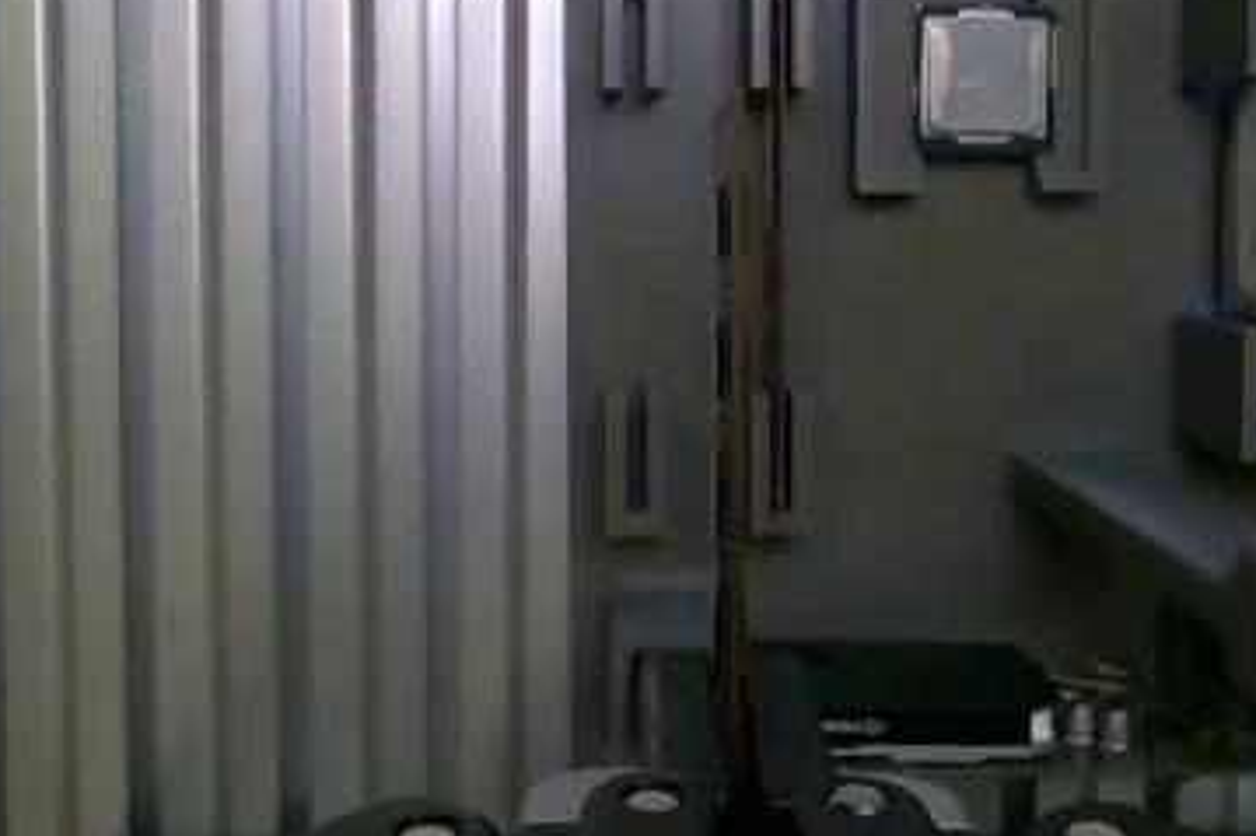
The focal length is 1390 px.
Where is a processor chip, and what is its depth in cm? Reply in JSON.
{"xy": [984, 61], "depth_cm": 34.6}
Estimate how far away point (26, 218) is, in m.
0.35
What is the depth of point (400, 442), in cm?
36.1
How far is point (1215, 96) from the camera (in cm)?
35.7
